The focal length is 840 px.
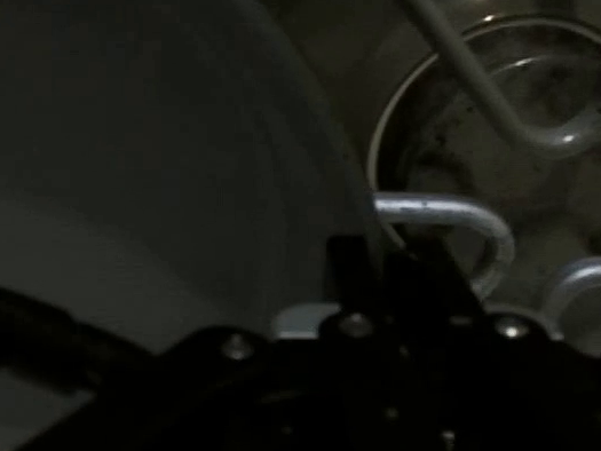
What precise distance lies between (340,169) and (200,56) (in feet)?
0.122

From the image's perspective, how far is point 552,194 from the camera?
0.833ft

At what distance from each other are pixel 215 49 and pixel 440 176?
0.325ft

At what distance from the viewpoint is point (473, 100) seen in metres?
0.213

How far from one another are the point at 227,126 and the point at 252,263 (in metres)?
0.034

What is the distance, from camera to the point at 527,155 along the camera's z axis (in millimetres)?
244

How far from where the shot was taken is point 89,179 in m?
0.190

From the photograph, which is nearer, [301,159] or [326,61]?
[301,159]

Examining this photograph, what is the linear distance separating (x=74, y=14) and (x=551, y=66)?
0.138 metres

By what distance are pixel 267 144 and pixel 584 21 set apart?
0.130m

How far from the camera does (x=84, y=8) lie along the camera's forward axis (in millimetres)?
168

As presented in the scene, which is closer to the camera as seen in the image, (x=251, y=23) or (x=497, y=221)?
(x=251, y=23)

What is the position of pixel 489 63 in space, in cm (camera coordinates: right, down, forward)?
(5.3, -4.6, 24.1)

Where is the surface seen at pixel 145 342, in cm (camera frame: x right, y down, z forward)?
(-3.8, 2.9, 20.5)

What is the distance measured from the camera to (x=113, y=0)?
0.166m

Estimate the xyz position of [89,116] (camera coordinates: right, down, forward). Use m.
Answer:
(-0.047, -0.024, 0.182)

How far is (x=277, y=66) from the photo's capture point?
161 mm

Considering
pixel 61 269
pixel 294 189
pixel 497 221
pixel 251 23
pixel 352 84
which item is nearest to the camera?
pixel 251 23

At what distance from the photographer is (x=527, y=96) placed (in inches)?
9.44

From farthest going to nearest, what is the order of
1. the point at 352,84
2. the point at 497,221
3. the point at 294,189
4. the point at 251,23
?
the point at 352,84 → the point at 497,221 → the point at 294,189 → the point at 251,23

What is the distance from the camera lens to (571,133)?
0.718 feet

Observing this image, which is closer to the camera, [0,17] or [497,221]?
[0,17]

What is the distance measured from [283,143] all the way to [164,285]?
0.050 metres
